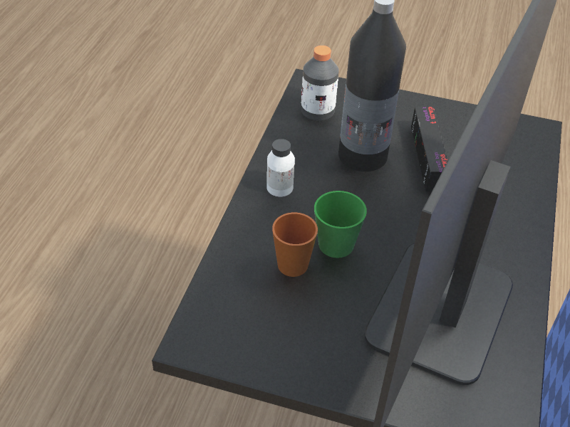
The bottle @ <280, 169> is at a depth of 1.26 metres.
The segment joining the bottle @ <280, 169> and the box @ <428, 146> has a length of 0.27 metres.
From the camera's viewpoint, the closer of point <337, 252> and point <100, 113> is point <337, 252>.
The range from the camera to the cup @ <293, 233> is 1.19 metres.
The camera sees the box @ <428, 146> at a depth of 1.33 metres.
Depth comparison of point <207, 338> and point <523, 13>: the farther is point <523, 13>.
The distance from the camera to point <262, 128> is 2.85 metres.
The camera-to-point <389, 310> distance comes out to 1.13 metres.
